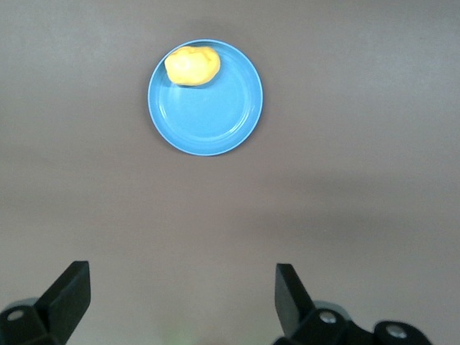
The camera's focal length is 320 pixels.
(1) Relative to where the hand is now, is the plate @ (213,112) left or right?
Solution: right
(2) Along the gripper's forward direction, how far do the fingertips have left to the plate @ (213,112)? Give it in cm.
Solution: approx. 41.4 cm
